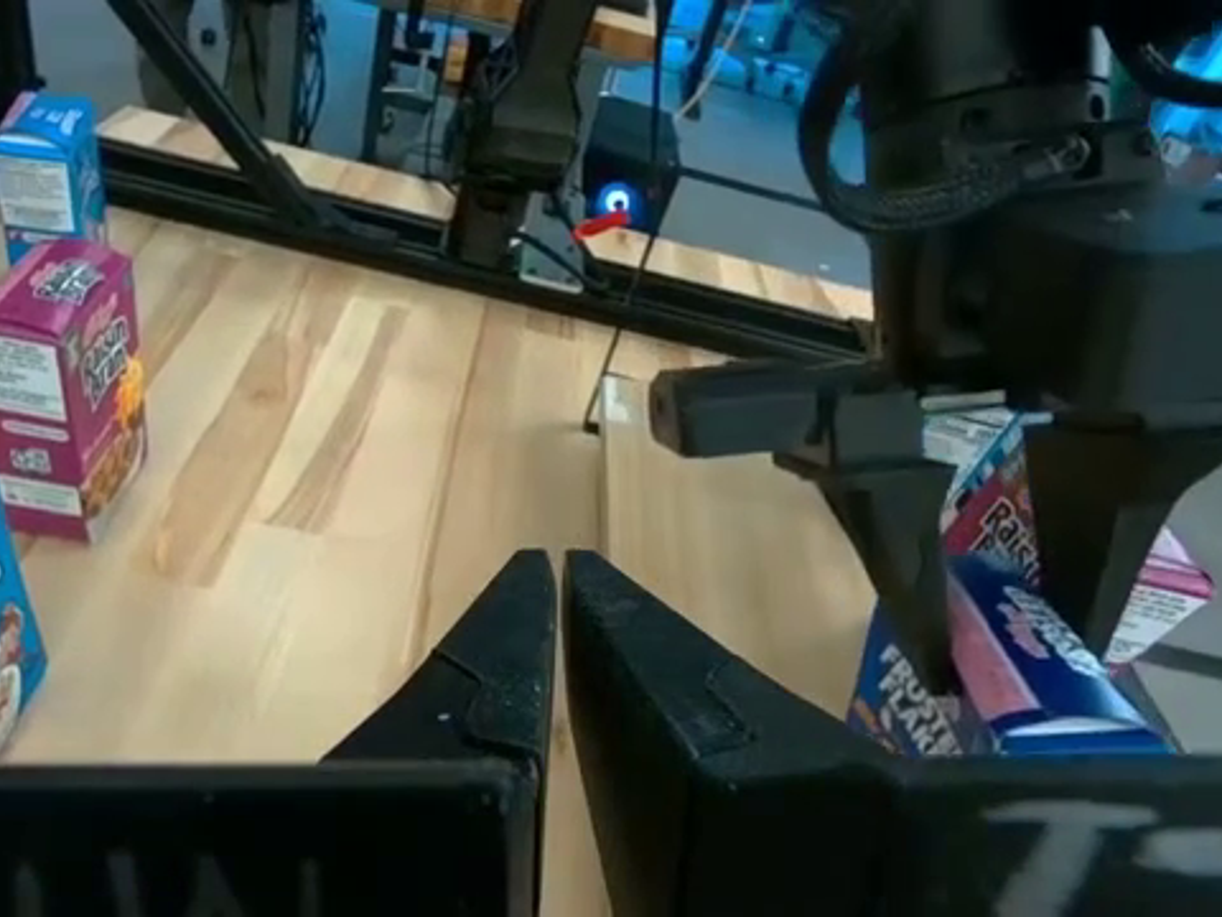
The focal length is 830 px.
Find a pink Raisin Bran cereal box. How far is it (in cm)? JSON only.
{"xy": [49, 332], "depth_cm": 32.5}
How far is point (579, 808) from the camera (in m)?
0.351
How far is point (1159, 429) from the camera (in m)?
0.202
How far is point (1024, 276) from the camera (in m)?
0.186
